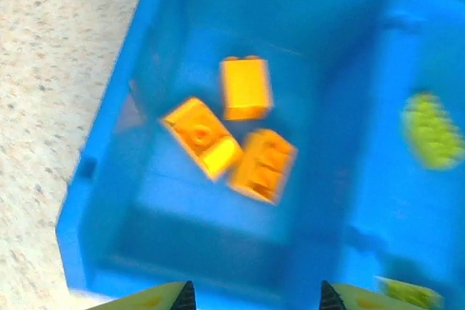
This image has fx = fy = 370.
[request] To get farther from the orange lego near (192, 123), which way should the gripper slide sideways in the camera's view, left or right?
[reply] Right.
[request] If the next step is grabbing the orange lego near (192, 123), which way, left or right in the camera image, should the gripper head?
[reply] Left.
